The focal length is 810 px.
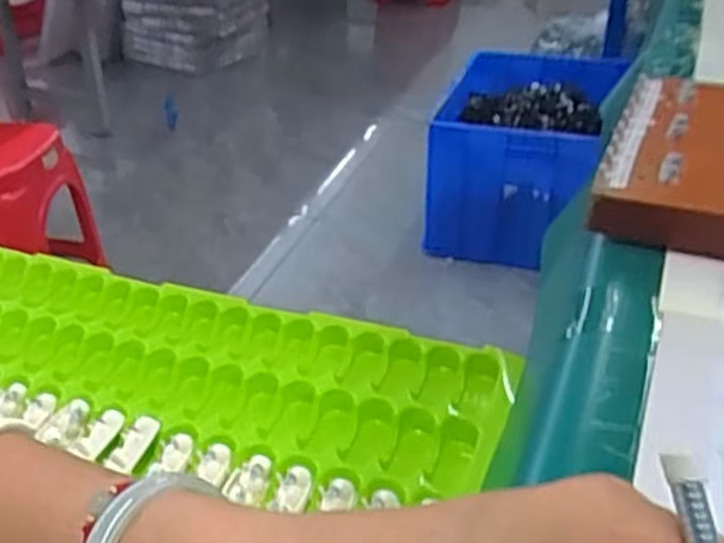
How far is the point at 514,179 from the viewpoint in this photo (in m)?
2.052

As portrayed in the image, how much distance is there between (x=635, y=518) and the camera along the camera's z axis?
170 millimetres

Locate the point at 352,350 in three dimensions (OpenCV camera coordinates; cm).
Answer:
(-1.1, 6.7, 69.7)

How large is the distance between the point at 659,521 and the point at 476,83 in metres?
2.517

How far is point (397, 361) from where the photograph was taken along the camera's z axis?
68.6 cm

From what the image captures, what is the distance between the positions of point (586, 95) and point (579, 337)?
6.442ft

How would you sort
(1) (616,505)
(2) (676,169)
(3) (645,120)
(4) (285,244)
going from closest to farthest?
(1) (616,505)
(2) (676,169)
(3) (645,120)
(4) (285,244)

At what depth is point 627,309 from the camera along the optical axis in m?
0.438

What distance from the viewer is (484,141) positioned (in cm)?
201.5

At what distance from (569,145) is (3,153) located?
1.239 metres

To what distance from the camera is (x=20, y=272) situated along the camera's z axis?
2.629ft

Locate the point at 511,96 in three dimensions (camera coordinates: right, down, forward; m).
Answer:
(0.405, -0.488, 2.337)

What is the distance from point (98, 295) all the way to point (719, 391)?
1.890ft

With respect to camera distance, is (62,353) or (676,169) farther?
(62,353)

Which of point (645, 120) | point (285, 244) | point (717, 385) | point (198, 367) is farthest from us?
point (285, 244)

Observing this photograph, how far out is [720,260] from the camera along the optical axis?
0.479 meters

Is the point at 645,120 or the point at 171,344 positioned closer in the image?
the point at 645,120

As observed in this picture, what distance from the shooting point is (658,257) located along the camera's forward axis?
1.581 ft

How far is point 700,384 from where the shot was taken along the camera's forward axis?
1.254ft

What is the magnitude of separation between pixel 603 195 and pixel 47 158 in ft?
4.514

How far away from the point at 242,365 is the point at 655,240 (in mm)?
327

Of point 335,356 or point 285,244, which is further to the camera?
point 285,244

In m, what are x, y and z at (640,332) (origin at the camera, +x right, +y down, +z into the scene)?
(0.134, 0.030, 0.423)
